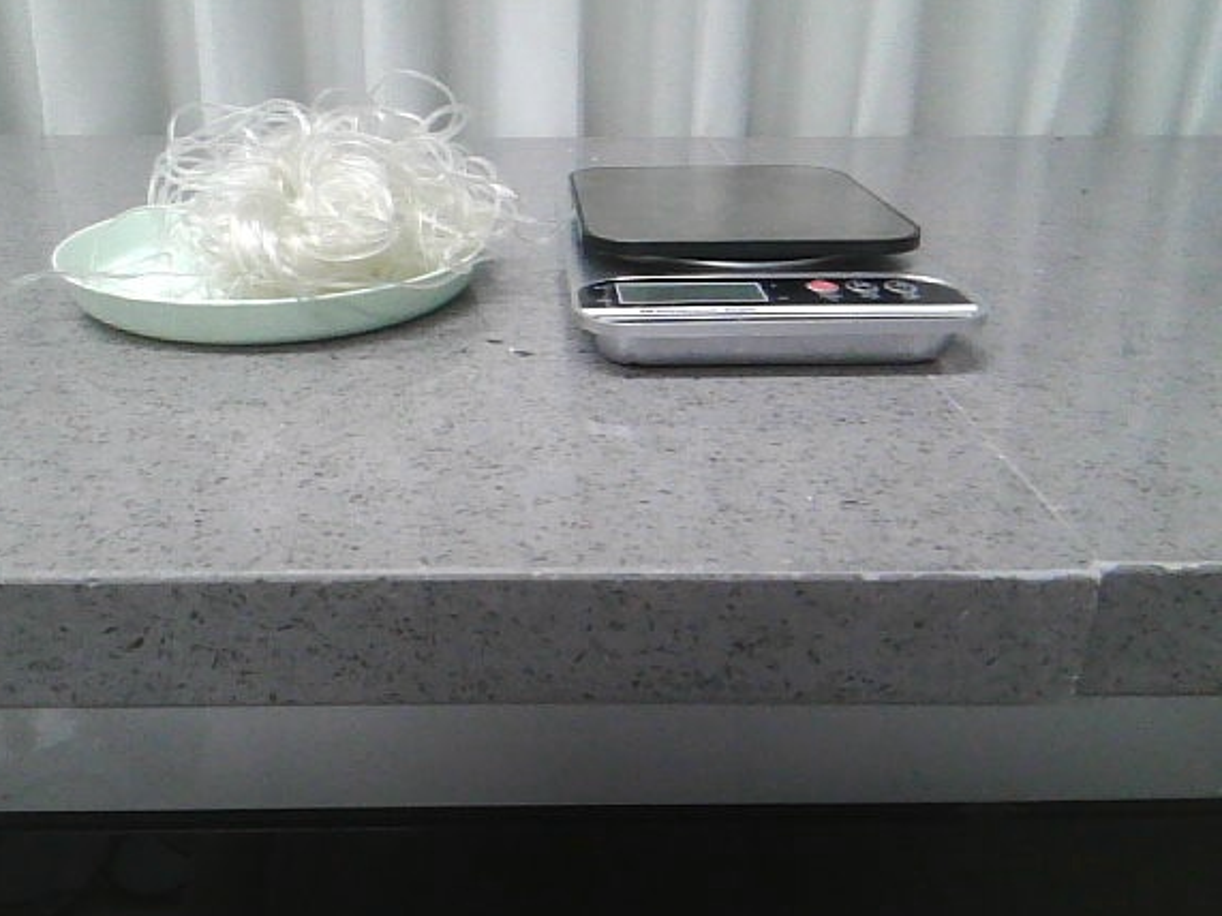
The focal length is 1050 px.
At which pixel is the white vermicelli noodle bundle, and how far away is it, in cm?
(373, 185), 39.6 cm
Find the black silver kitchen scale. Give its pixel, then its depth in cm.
(675, 266), 42.2 cm
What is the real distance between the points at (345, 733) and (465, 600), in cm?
6.7
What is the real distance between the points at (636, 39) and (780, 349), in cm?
60.7
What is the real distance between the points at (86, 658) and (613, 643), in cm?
13.3
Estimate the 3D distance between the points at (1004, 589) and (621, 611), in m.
0.094
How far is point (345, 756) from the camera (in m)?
0.300
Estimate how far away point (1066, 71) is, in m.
0.825
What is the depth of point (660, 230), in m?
0.892
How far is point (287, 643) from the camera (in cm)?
26.4
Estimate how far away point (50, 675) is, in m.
0.267
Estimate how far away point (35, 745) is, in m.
0.297
